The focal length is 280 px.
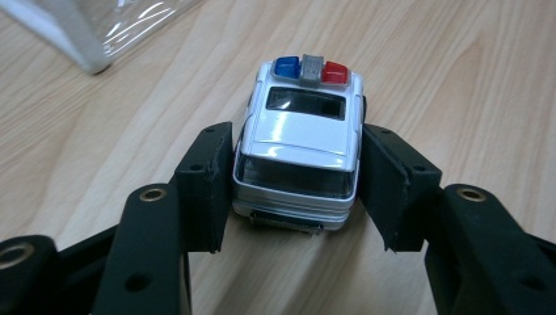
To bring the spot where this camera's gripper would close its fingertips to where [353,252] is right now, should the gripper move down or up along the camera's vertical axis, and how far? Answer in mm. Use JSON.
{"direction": "down", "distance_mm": 27}

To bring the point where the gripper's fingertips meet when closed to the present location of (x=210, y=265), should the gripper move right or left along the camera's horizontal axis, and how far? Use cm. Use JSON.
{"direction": "left", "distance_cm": 3.3}

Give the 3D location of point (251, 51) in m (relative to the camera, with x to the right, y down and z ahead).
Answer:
(-0.013, -0.052, 0.140)

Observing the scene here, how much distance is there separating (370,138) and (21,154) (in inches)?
5.21

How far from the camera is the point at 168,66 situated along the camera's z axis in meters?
0.134

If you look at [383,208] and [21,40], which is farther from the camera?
[21,40]

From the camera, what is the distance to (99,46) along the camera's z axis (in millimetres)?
125

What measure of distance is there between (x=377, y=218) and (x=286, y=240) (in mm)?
32

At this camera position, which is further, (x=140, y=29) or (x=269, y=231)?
(x=140, y=29)

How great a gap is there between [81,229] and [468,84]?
0.578ft

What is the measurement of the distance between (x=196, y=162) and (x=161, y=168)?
4.3 cm

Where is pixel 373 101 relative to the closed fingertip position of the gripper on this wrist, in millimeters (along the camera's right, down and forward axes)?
(33, -32, 17)

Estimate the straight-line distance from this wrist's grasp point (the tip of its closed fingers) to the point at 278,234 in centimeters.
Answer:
2.6

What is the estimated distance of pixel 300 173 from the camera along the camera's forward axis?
0.084 metres

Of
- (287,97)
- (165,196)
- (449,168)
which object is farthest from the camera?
(449,168)

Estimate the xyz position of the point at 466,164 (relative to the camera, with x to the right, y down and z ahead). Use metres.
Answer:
(0.078, 0.003, 0.116)

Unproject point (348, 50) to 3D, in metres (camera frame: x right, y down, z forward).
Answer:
(0.036, -0.054, 0.143)

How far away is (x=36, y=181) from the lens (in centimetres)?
10.6

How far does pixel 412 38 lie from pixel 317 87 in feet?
0.289

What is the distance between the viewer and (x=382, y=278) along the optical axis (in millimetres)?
95

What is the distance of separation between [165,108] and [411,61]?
0.394 ft

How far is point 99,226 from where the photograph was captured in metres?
0.100

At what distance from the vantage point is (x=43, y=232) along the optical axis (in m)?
0.098

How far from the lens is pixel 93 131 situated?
0.383ft

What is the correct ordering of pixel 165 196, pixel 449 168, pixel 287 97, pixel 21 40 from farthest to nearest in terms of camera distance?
pixel 21 40 → pixel 449 168 → pixel 287 97 → pixel 165 196

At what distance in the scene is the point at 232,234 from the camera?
10.0 cm

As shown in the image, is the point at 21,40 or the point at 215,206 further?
the point at 21,40
